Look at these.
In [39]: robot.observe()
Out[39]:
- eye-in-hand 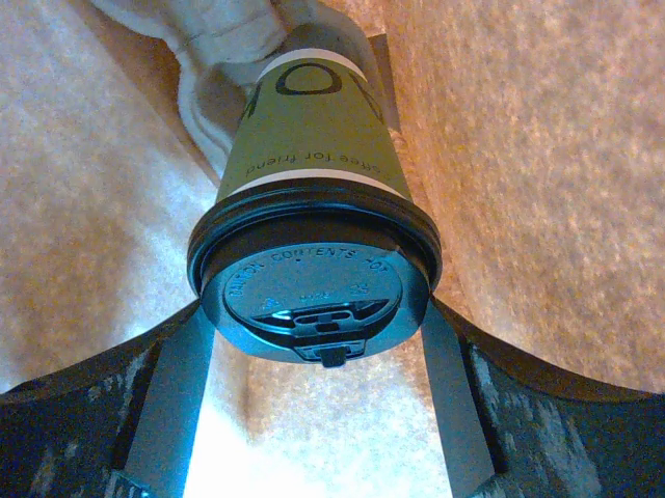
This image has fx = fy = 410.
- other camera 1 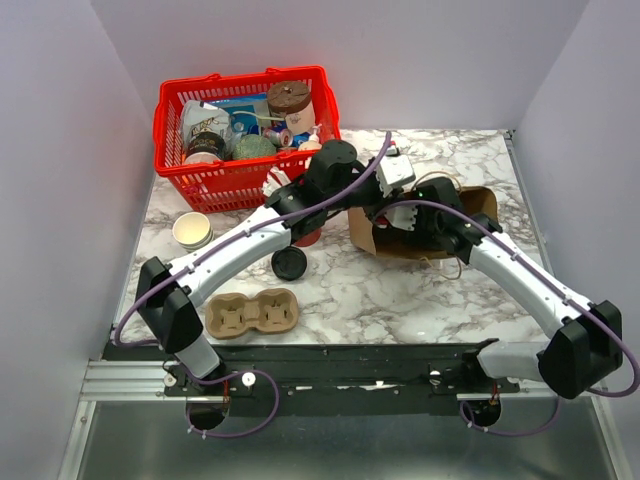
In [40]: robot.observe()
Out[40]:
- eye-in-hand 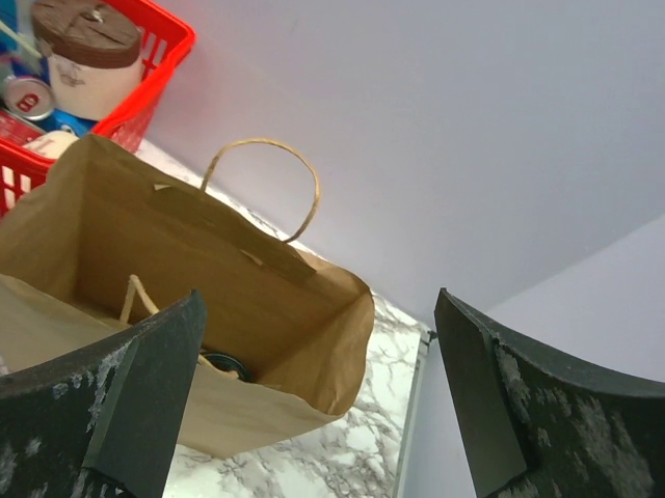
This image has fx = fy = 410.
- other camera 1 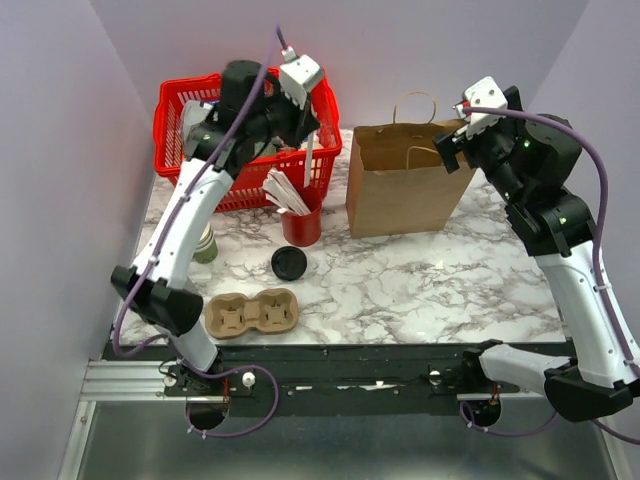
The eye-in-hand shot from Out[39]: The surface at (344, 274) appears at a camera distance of 12 cm.
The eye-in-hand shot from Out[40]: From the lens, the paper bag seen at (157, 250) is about 40 cm away.
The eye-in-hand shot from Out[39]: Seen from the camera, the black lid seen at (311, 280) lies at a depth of 12 cm.
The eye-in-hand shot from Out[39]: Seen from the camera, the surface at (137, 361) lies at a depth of 9 cm.
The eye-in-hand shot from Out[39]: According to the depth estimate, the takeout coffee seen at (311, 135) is 13 cm from the camera.
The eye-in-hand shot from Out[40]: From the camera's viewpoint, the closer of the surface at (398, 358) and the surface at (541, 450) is the surface at (541, 450).
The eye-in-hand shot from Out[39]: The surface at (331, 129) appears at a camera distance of 14 cm.
